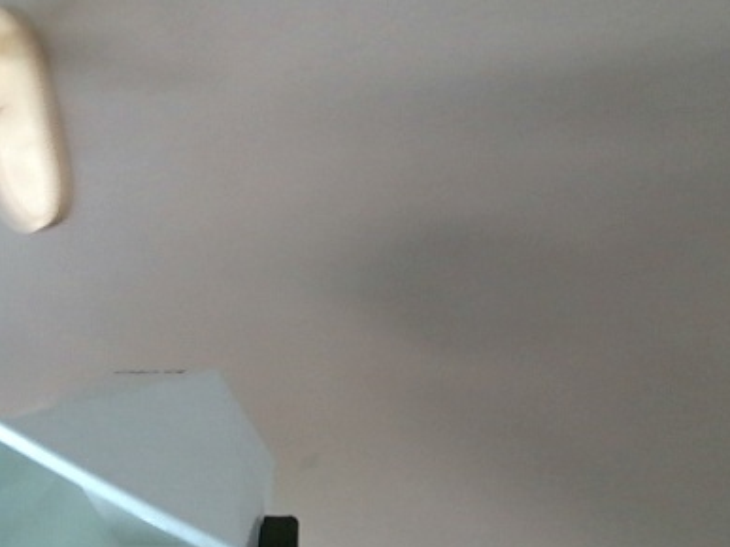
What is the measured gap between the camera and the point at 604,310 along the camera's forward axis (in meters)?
0.396

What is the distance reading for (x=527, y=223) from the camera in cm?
40.9

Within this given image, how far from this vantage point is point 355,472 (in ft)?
1.835

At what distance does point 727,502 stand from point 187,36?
45.7 cm

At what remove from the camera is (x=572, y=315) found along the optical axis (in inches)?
16.08

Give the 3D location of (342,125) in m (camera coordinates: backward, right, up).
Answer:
(-0.469, -0.015, 0.094)

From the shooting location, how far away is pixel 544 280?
412mm

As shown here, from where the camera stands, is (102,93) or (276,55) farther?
(102,93)

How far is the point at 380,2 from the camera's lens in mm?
425

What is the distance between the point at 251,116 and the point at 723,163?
1.004 feet

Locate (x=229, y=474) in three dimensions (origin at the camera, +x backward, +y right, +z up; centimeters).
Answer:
(-15.9, -3.0, -4.5)

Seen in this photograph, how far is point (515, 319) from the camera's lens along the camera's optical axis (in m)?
0.431

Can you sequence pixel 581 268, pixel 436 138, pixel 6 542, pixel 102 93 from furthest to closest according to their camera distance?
pixel 102 93 → pixel 436 138 → pixel 581 268 → pixel 6 542

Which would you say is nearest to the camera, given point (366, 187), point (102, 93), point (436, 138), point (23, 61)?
point (436, 138)

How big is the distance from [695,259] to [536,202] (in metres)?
0.083

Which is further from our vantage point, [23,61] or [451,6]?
[23,61]

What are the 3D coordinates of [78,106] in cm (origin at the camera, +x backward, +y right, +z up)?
(-65.6, -26.5, 15.4)

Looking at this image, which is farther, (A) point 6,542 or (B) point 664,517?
(B) point 664,517

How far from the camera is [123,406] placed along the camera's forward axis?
173 millimetres

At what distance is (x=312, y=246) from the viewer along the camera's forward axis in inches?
20.40

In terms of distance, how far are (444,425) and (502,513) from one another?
68mm

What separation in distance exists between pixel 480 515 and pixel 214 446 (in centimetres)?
36.2

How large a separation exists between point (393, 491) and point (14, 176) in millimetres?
523
